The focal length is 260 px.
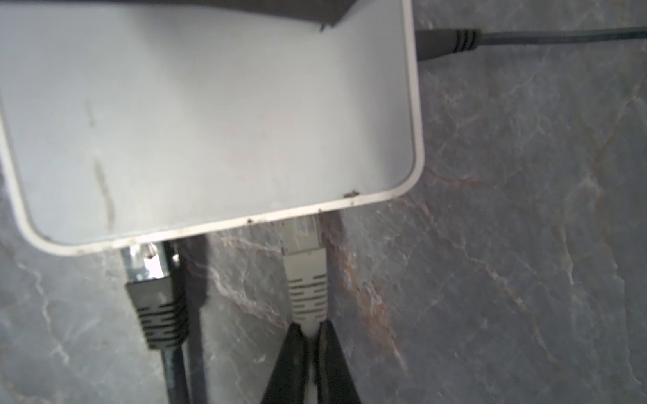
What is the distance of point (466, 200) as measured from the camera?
0.10 metres

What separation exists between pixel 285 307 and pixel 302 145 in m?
0.06

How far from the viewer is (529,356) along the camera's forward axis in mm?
121

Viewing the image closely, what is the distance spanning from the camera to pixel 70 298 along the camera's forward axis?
0.08 metres

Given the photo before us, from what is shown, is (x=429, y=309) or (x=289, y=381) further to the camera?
(x=429, y=309)

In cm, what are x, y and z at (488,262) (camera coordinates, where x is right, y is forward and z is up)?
(6.5, 11.0, -2.2)

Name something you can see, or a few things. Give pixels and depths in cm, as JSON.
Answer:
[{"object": "plug", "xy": [304, 269], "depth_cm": 7.8}, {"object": "switch", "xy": [193, 123], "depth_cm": 6.4}]

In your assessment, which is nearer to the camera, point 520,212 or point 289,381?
point 289,381

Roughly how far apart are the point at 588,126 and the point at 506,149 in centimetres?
3.7

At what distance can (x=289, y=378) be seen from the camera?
0.07m

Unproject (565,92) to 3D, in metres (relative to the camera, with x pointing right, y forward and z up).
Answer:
(0.093, 0.105, 0.040)

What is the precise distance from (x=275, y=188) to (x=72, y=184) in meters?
0.05

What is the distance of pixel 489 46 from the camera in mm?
97

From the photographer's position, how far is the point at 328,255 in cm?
9.7

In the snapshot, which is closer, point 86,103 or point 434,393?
point 86,103

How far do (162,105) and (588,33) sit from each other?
0.500ft

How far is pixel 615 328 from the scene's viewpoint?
0.13 m

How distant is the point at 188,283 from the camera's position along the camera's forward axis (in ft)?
0.29
